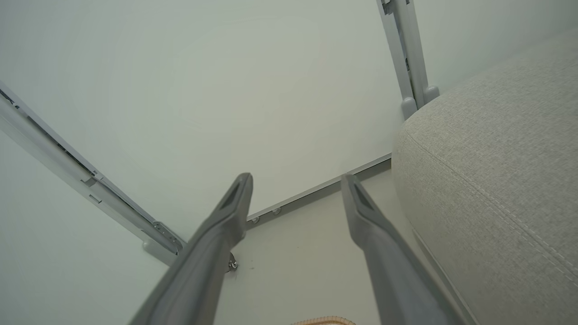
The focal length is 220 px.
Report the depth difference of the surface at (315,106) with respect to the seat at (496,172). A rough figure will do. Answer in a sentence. The surface at (315,106) sits 41 cm further back.
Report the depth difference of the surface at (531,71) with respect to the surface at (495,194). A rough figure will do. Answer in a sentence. The surface at (531,71) sits 6 cm further back.
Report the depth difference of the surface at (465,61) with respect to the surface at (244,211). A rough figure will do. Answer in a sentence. The surface at (465,61) sits 49 cm further back.
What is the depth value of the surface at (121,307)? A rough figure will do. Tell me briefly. About 57 cm.
